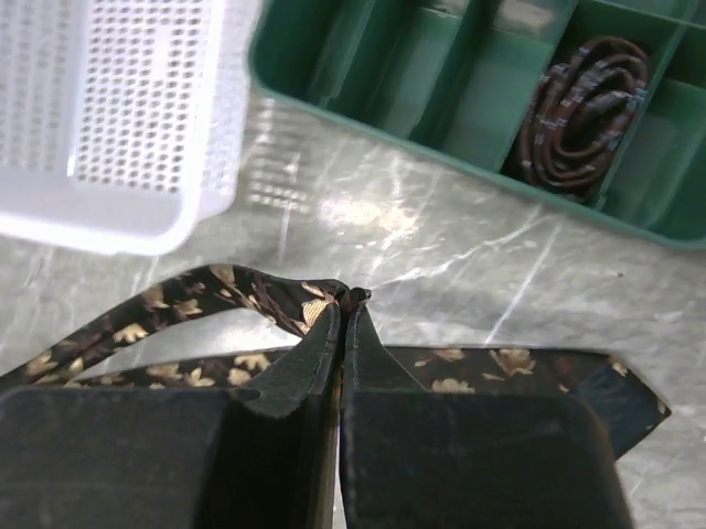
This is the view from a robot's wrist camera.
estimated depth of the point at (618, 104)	9.4 inches
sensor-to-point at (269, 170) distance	14.9 inches
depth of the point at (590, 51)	9.8 inches
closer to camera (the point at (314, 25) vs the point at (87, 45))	the point at (314, 25)
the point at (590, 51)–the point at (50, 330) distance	21.2 inches
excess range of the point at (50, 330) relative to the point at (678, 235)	6.9 inches
